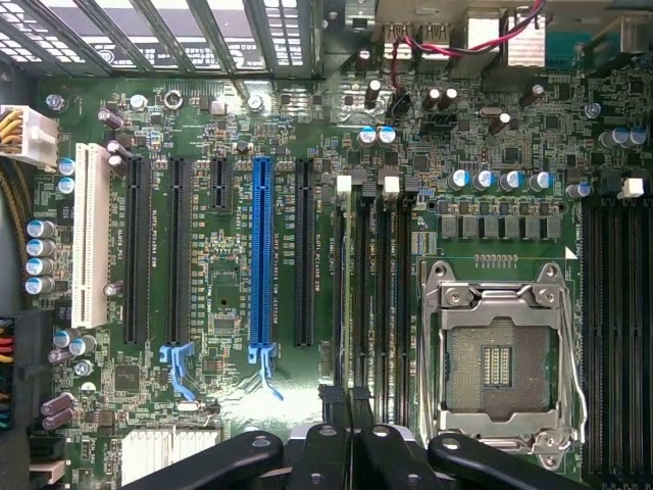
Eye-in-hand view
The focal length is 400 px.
1. does the open processor socket located at (501, 358) sit further than 4 inches away from the lens
A. Yes
B. No
A.
2. Estimate the camera's range to point (140, 433).
A. 7.6 inches
B. 4.9 inches
A.
3. What's the range from the camera to point (472, 323)?
A. 13.5 inches
B. 7.7 inches
C. 42.2 inches
D. 23.9 inches
B.
4. Is point (541, 415) out past 10 inches from the camera?
A. Yes
B. No
B.
5. Quick one: depth of point (509, 97)?
A. 3.7 inches
B. 37.8 inches
C. 8.0 inches
D. 17.4 inches
C.
6. Checking: how far is point (474, 410) from my camera right now?
A. 7.8 inches
B. 16.9 inches
A.
7. How far off is point (267, 348) from whoever took this picture?
A. 7.5 inches
B. 59.6 inches
C. 14.9 inches
D. 29.8 inches
A.
